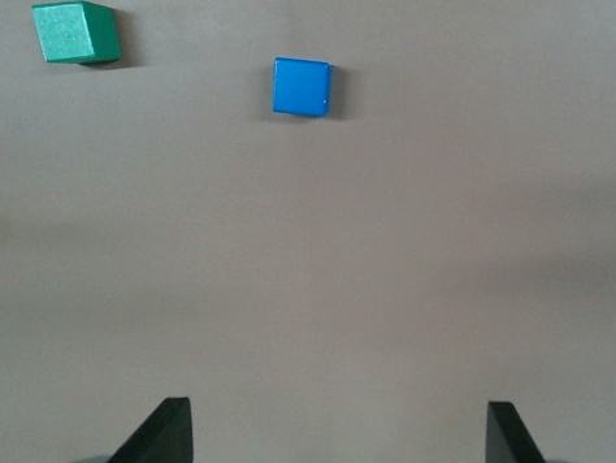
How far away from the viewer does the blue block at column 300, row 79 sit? ~18.1 inches
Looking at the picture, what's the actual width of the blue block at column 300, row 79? ~2.0 inches
